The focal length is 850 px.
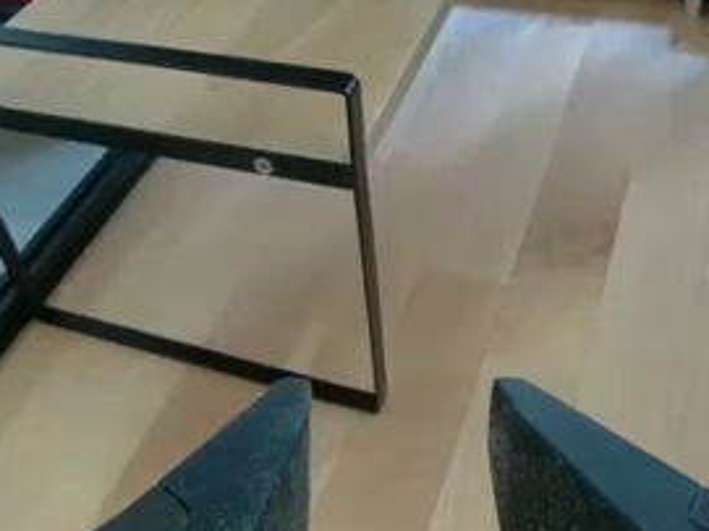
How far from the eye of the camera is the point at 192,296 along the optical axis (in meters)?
0.47

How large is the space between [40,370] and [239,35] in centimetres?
20.5

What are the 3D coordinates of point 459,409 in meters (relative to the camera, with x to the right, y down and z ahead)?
(0.049, 0.068, 0.403)

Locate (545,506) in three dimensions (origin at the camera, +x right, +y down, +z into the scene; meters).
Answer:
(0.019, 0.024, 0.086)

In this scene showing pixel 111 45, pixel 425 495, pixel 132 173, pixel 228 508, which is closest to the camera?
pixel 228 508

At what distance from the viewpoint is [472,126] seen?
55.4 cm

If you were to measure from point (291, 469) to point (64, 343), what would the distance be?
1.304ft

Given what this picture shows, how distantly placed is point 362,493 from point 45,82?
225 millimetres

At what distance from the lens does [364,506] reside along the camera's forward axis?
37.1 centimetres

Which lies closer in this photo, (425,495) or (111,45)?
(111,45)

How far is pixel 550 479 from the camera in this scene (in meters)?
0.08

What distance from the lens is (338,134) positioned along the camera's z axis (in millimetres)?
310

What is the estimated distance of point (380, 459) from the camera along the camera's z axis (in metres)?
0.39

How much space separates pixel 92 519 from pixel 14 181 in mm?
240

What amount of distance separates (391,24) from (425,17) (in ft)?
0.05

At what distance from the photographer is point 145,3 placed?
0.39 meters

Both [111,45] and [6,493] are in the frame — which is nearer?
[111,45]

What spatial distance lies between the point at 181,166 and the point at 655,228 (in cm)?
29.2

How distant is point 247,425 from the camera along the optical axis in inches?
3.50

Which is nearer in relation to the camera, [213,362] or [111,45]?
[111,45]

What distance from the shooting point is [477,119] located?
560 millimetres

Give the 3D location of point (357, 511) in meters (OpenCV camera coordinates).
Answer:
(0.000, 0.107, 0.370)

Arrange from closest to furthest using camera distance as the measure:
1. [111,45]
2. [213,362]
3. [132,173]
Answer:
1. [111,45]
2. [213,362]
3. [132,173]
